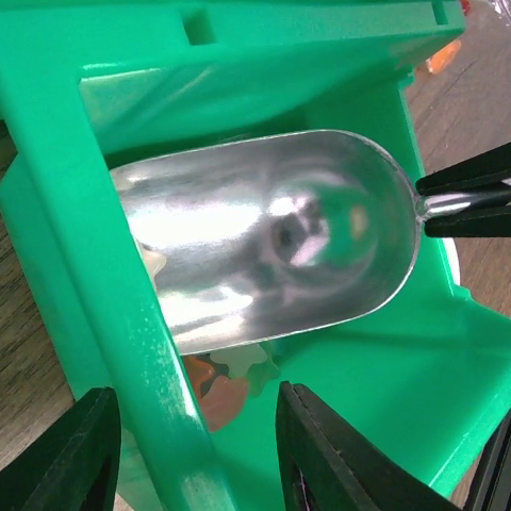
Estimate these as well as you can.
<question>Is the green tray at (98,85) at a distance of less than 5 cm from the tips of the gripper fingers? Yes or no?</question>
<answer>No.</answer>
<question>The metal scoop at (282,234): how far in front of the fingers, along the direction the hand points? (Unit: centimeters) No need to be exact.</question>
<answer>Looks like 5 cm.</answer>
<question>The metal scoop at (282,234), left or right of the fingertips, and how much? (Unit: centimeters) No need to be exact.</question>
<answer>3 cm right.</answer>
